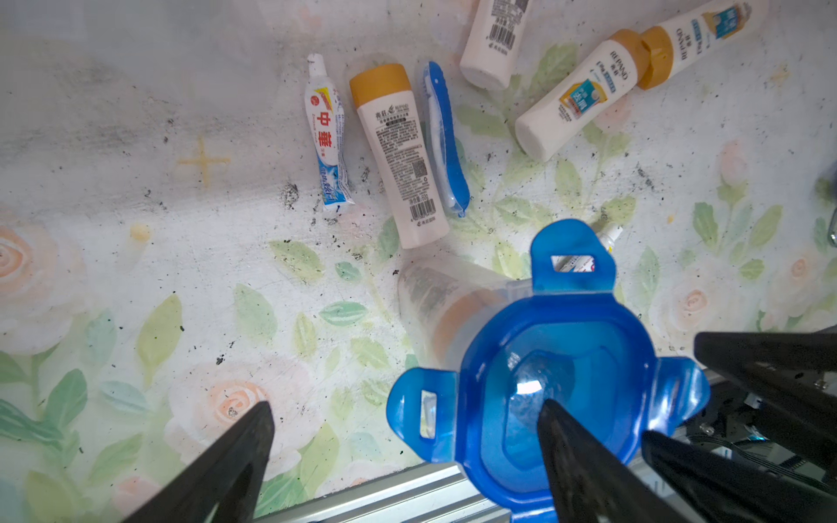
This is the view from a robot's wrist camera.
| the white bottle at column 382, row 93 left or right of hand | left |
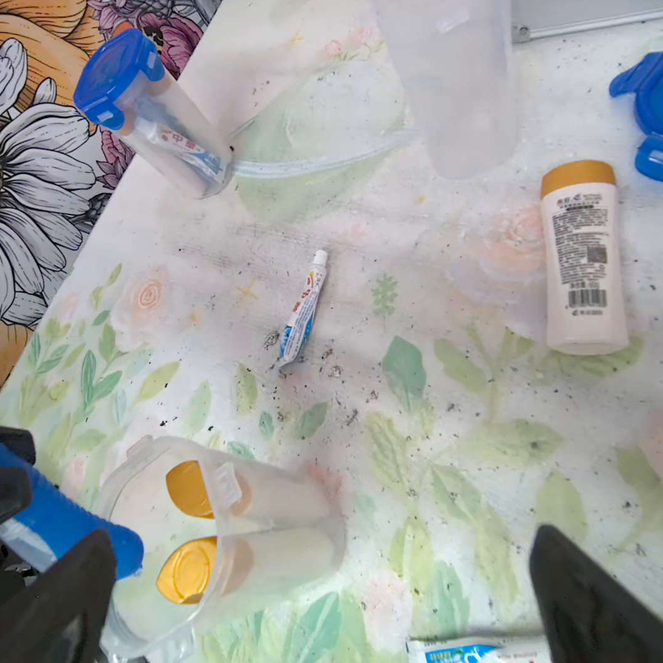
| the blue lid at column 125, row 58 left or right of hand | left |
